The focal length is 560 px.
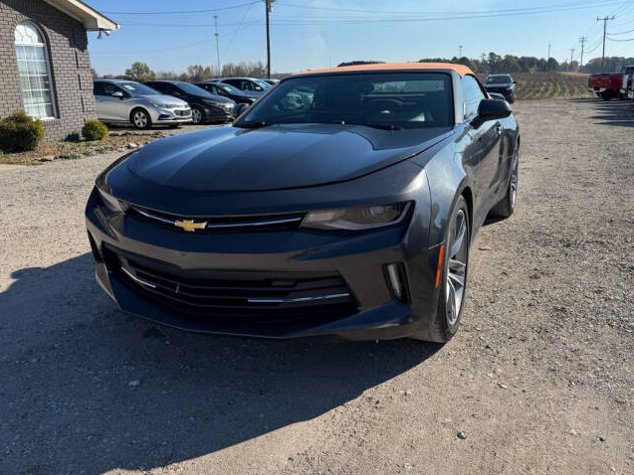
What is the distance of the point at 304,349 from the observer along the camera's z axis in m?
3.07

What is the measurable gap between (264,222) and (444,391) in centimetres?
118

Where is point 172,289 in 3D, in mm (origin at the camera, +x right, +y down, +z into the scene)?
(-705, 255, 2710)

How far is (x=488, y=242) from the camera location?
4.99m

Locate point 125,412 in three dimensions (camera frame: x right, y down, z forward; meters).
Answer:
(-0.86, 0.79, 2.51)

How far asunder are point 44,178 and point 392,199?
25.0 ft

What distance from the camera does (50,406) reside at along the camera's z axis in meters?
2.54

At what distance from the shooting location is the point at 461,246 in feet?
10.5

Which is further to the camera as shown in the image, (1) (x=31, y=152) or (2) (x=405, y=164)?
(1) (x=31, y=152)

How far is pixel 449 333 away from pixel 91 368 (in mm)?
1862

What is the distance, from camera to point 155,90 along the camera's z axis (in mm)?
17007

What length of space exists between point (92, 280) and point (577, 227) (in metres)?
4.40

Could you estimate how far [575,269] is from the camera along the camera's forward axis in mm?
4266

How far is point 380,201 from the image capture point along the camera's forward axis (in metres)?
2.43

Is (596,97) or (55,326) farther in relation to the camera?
(596,97)

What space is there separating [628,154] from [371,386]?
951 cm

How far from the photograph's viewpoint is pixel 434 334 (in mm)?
2856

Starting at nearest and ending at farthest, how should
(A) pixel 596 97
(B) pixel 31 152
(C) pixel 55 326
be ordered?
(C) pixel 55 326 → (B) pixel 31 152 → (A) pixel 596 97

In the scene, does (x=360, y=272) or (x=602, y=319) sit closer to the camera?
(x=360, y=272)

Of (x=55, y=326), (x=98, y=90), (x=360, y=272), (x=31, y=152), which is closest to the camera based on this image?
(x=360, y=272)

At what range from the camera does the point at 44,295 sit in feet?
12.5

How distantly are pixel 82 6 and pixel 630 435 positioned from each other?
13.8 m

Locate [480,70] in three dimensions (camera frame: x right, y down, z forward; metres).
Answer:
(22.34, -23.01, 77.04)
